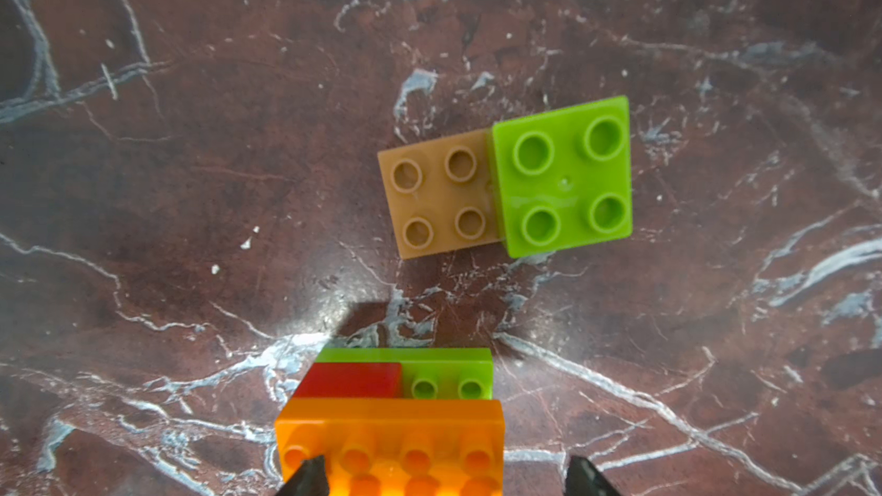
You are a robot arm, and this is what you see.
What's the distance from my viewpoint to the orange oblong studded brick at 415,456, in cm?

9.8 centimetres

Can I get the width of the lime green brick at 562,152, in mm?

33 millimetres

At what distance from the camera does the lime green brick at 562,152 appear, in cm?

8.5 centimetres

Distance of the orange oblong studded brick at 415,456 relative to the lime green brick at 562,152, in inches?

3.3 inches

